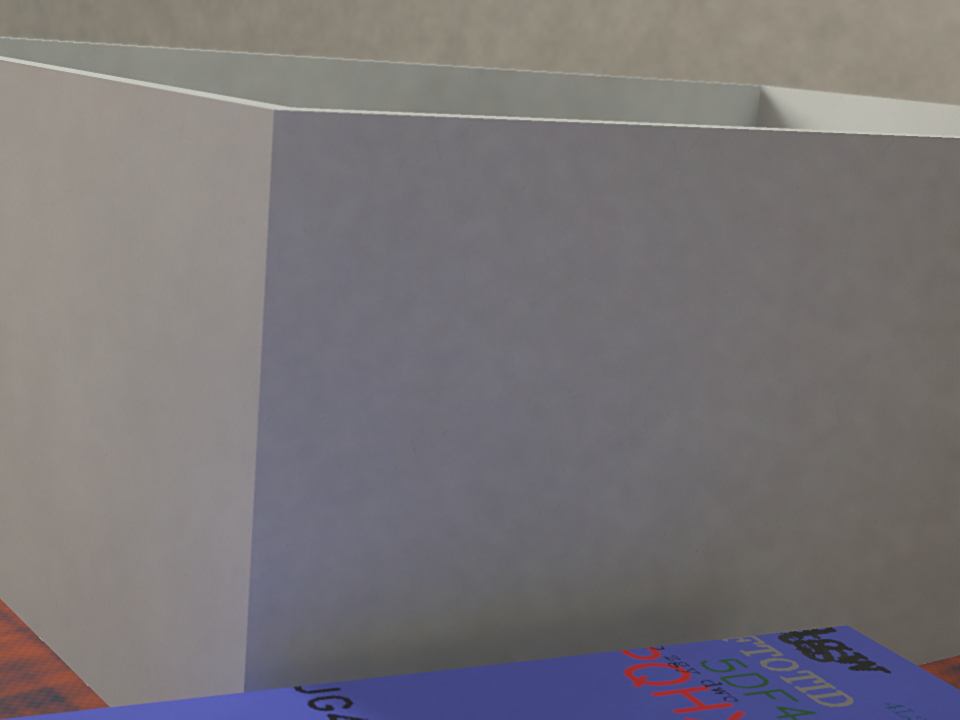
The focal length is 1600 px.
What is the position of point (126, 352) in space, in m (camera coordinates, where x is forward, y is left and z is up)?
(0.295, 0.065, 0.001)

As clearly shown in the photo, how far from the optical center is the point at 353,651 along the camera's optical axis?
10.78 inches

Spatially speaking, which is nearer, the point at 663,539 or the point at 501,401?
the point at 501,401

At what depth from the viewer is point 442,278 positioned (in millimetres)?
268

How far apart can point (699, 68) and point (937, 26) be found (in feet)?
1.700

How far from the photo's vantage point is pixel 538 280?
0.918ft

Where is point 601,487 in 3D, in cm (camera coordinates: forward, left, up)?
(29.9, -2.3, -2.4)

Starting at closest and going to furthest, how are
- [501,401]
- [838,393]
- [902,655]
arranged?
[501,401] < [838,393] < [902,655]

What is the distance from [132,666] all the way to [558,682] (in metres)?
0.087

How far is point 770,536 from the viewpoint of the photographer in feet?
1.078

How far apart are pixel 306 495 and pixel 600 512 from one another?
6.4cm

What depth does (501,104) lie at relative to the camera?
24.61 inches

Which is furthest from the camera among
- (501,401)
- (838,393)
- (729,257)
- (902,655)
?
(902,655)

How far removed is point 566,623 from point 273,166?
108 millimetres

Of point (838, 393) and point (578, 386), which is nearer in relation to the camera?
point (578, 386)

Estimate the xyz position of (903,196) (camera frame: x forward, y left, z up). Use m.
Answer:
(0.330, -0.087, 0.034)

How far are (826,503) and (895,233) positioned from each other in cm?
5.8

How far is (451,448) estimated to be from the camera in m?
0.277

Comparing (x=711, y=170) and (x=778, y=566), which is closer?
(x=711, y=170)

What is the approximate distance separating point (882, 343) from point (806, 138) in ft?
0.169

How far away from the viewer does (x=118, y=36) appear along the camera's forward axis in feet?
14.483

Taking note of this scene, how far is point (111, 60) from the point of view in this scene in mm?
531

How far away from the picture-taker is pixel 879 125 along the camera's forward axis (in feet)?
2.129
